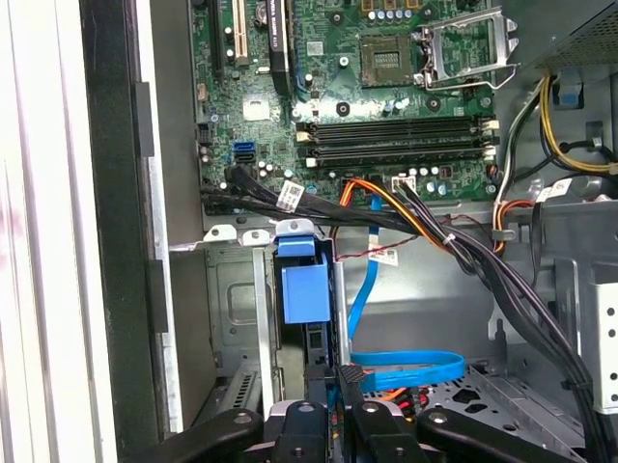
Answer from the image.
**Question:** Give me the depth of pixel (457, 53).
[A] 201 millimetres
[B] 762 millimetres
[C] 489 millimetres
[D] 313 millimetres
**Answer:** D

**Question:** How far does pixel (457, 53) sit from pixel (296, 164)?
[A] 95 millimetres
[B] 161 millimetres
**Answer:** B

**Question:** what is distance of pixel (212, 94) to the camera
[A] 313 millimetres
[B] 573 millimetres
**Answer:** A

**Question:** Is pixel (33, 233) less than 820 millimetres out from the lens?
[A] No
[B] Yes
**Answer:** B

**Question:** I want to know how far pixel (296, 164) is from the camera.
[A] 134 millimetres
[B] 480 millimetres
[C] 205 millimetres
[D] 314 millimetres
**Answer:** D

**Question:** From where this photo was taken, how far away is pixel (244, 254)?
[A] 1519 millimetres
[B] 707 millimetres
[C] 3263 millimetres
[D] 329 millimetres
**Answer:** D

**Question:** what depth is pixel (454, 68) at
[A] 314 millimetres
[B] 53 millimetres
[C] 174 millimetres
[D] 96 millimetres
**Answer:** A

